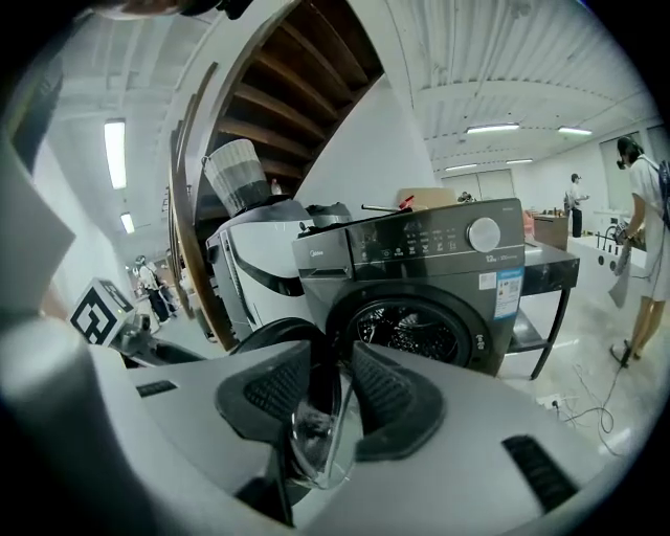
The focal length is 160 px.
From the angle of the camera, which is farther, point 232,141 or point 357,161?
point 357,161

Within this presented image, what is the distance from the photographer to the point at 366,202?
66.60 inches

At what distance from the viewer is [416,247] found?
306 millimetres

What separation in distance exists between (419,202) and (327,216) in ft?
2.957

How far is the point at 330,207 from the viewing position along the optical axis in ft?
4.612

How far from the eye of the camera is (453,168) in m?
4.253

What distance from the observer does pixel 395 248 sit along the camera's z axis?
32.8 cm

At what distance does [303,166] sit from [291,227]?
145.6cm

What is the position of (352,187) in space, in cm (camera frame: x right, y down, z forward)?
(18.8, -88.8, 169.6)

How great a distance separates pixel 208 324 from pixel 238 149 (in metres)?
1.578

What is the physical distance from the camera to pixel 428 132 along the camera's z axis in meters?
2.565

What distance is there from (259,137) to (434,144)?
4.309 metres

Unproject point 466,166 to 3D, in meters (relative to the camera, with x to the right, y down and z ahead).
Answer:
(4.595, -3.473, 4.082)

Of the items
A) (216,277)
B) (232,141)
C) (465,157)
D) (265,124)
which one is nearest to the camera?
(232,141)

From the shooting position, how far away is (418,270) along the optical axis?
1.036ft

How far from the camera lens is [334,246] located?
0.398 m

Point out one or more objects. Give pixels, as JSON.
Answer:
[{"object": "open drum", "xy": [408, 330]}]

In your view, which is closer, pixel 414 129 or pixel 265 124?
pixel 265 124
